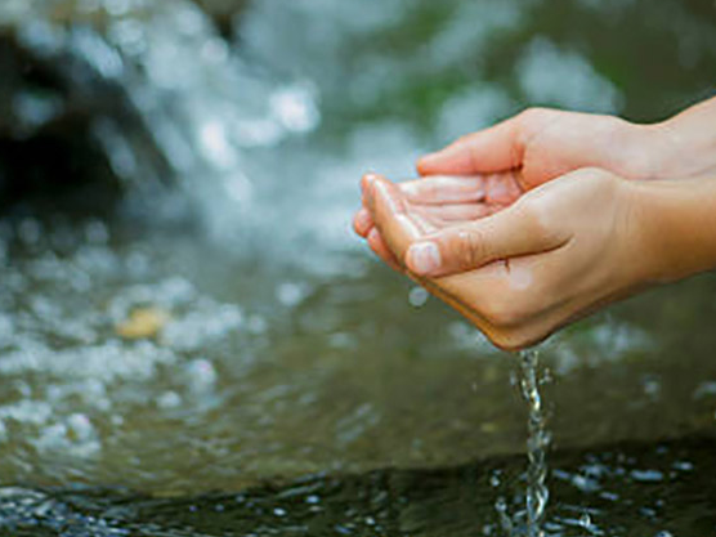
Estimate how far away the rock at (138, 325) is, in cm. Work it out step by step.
Edges: (116, 325), (169, 321)
Actual size ≈ 13.0 cm
Apparent size = √((169 - 116)² + (325 - 321)²) = 53 px
Focal length ≈ 1270 px
Distance from the camera = focal length · actual size / apparent size = 1270 · 13.0 / 53 = 311.5 cm
